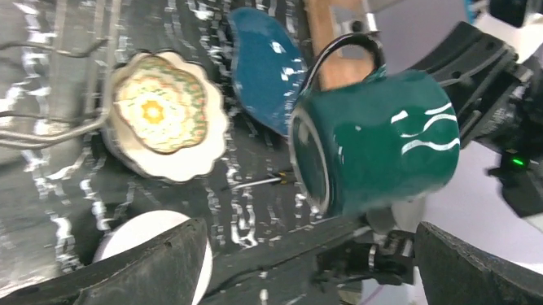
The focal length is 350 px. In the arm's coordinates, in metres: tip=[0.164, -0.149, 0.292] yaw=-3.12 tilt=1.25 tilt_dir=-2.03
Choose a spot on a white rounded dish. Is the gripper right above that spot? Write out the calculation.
White rounded dish: at (154, 222)
Spot straight below the gripper: (57, 224)
Gap right in the image ≈ 0.061 m
Gap up in the image ≈ 0.002 m
Image right, in the arm's axes = (cos(yaw), sin(yaw)) = (cos(-3.12), sin(-3.12)) = (-1.000, -0.022)
Image up, in the arm's axes = (-sin(yaw), cos(yaw)) = (0.022, -1.000)
Move = gap right · image right + gap up · image up = 0.061 · (-1.000, -0.022) + 0.002 · (0.022, -1.000) = (-0.061, -0.003) m
Goal = tip + move = (0.164, -0.149) + (-0.061, -0.003) = (0.103, -0.152) m
Length of the move = √((-0.061)² + (-0.003)²) = 0.061 m
Lined up (within 0.02 m)? 0.061 ≥ 0.02, so no
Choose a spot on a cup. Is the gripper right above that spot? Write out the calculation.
Cup: at (374, 130)
Spot straight below the gripper: (57, 224)
Gap right in the image ≈ 0.058 m
Gap up in the image ≈ 0.054 m
Image right, in the arm's axes = (cos(yaw), sin(yaw)) = (cos(-3.12), sin(-3.12)) = (-1.000, -0.022)
Image up, in the arm's axes = (-sin(yaw), cos(yaw)) = (0.022, -1.000)
Move = gap right · image right + gap up · image up = 0.058 · (-1.000, -0.022) + 0.054 · (0.022, -1.000) = (-0.057, -0.055) m
Goal = tip + move = (0.164, -0.149) + (-0.057, -0.055) = (0.107, -0.204) m
Length of the move = √((-0.057)² + (-0.055)²) = 0.079 m
Lined up (within 0.02 m)? 0.079 ≥ 0.02, so no
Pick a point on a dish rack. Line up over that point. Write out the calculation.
Dish rack: at (12, 128)
Spot straight below the gripper: (57, 224)
Gap right in the image ≈ -0.038 m
Gap up in the image ≈ 0.079 m
Image right, in the arm's axes = (cos(yaw), sin(yaw)) = (cos(-3.12), sin(-3.12)) = (-1.000, -0.022)
Image up, in the arm's axes = (-sin(yaw), cos(yaw)) = (0.022, -1.000)
Move = gap right · image right + gap up · image up = -0.038 · (-1.000, -0.022) + 0.079 · (0.022, -1.000) = (0.040, -0.078) m
Goal = tip + move = (0.164, -0.149) + (0.040, -0.078) = (0.204, -0.227) m
Length of the move = √(0.040² + (-0.078)²) = 0.088 m
Lined up to begin with (within 0.02 m)? 0.088 ≥ 0.02, so no
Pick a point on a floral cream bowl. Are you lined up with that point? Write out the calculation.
Floral cream bowl: at (166, 130)
Spot straight below the gripper: (57, 224)
Gap right in the image ≈ 0.086 m
Gap up in the image ≈ 0.101 m
Image right, in the arm's axes = (cos(yaw), sin(yaw)) = (cos(-3.12), sin(-3.12)) = (-1.000, -0.022)
Image up, in the arm's axes = (-sin(yaw), cos(yaw)) = (0.022, -1.000)
Move = gap right · image right + gap up · image up = 0.086 · (-1.000, -0.022) + 0.101 · (0.022, -1.000) = (-0.084, -0.103) m
Goal = tip + move = (0.164, -0.149) + (-0.084, -0.103) = (0.080, -0.252) m
Length of the move = √((-0.084)² + (-0.103)²) = 0.133 m
Lined up (within 0.02 m)? 0.133 ≥ 0.02, so no
